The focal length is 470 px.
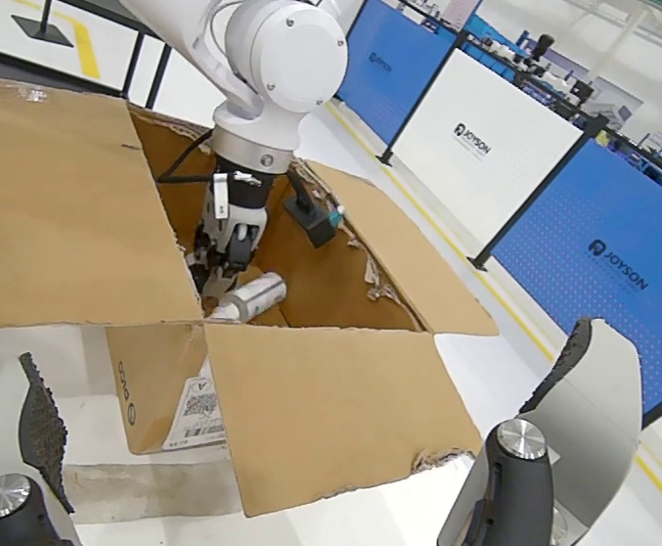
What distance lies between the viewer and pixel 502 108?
3570 mm

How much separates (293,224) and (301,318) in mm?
115

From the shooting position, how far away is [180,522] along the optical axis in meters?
0.357

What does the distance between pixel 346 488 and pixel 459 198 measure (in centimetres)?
368.5

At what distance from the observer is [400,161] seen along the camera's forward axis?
14.310 ft

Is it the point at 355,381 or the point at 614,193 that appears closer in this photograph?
the point at 355,381

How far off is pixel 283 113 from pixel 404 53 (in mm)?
4290

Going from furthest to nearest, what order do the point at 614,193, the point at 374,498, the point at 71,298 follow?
1. the point at 614,193
2. the point at 374,498
3. the point at 71,298

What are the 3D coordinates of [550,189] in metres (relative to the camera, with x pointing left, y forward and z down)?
(-1.396, 3.249, -0.531)

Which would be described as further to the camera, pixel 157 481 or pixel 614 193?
pixel 614 193

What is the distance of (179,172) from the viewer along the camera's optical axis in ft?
1.824

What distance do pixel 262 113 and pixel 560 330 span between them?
308.9 cm

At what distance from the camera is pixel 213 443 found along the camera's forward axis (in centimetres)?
41.0

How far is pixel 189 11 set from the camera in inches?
13.74

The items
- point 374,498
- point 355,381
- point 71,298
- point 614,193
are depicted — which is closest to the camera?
point 71,298

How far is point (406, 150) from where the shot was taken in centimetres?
424.2

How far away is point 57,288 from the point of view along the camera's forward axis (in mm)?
266

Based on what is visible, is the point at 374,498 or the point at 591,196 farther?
the point at 591,196

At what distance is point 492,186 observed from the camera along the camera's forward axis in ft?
11.733

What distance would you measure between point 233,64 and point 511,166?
3.390 meters

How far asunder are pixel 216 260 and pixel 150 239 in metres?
0.123

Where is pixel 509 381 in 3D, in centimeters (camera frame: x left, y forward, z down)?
(-84.9, 237.2, 55.5)

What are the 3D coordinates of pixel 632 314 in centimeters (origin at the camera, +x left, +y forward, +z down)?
(-168.0, 274.5, 25.0)
